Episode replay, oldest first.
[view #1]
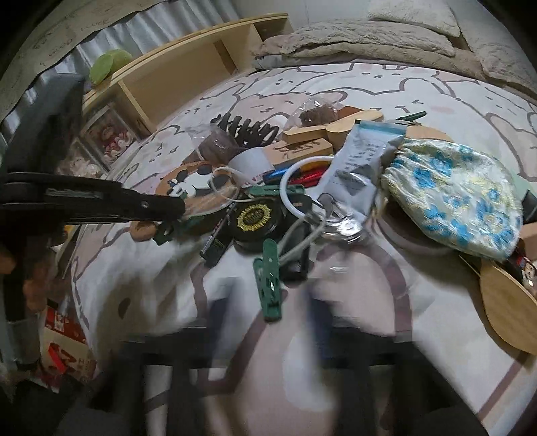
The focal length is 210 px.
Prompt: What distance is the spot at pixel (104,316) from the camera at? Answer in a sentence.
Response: That's 18.1cm.

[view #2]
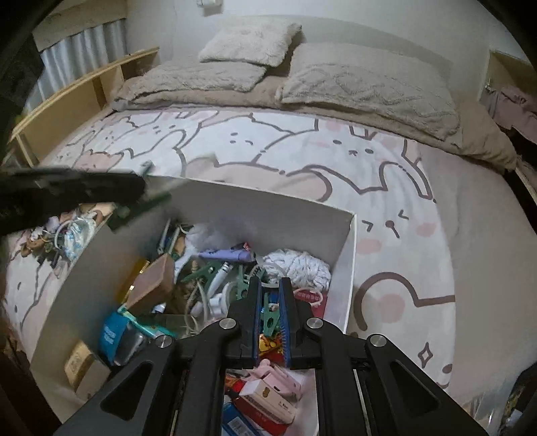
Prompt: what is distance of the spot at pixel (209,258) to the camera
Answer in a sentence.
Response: The depth is 24.6cm.

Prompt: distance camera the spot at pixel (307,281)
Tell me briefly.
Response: About 23.2cm from the camera.

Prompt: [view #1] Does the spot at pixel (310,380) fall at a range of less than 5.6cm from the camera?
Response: no

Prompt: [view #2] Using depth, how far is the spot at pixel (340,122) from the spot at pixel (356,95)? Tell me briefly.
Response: ~13.1cm

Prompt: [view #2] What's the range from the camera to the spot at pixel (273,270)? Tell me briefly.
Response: About 23.7cm.

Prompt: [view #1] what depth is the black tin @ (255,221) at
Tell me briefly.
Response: Looks like 17.6cm.

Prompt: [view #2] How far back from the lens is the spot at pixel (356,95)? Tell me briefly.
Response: Maybe 53.6cm.

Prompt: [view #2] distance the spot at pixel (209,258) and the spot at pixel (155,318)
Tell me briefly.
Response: Looks like 10.0cm.

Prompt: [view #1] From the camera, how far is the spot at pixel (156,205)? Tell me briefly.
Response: 13.6cm from the camera.

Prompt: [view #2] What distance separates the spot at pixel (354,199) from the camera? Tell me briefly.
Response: Estimated at 35.6cm.

